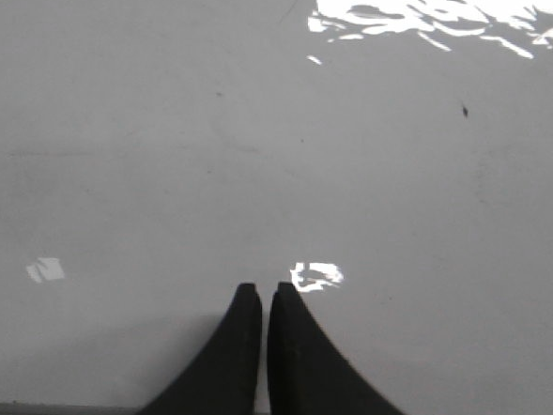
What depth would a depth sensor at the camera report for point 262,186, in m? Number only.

0.147

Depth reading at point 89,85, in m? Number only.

0.149

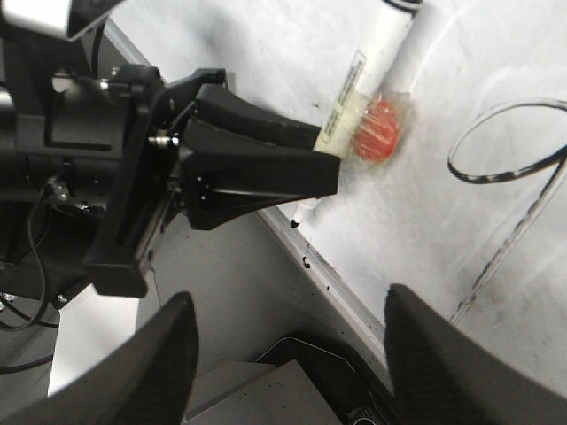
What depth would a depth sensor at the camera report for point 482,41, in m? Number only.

0.164

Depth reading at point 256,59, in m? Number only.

0.273

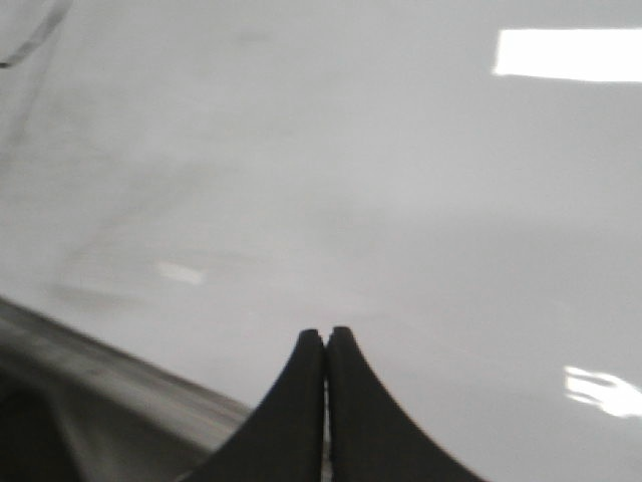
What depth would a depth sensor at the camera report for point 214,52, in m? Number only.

0.199

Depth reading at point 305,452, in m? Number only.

0.067

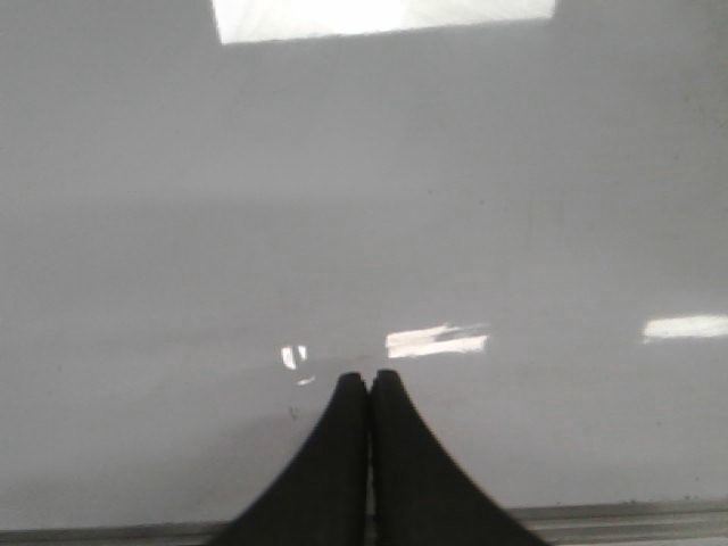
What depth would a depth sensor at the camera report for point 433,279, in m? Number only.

0.149

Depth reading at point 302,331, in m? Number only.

0.147

